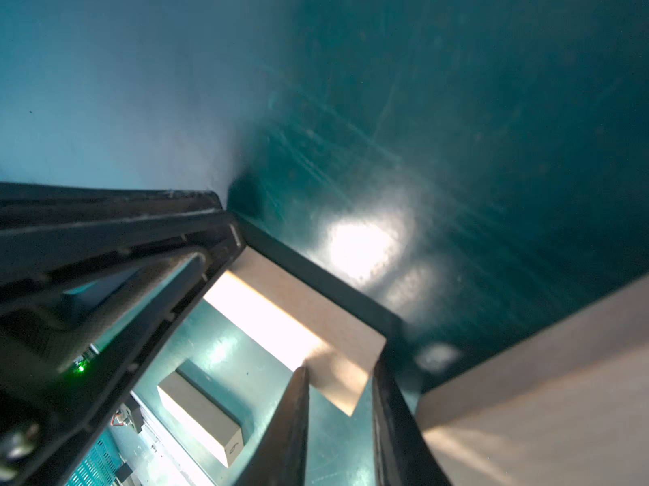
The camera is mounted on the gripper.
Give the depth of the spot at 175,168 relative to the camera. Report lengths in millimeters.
118 mm
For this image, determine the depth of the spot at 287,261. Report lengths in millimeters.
102 mm
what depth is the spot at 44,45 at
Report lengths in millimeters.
140 mm
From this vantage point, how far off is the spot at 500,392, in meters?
0.065 m
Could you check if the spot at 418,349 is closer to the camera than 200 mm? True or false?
True
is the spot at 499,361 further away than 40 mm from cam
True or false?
True
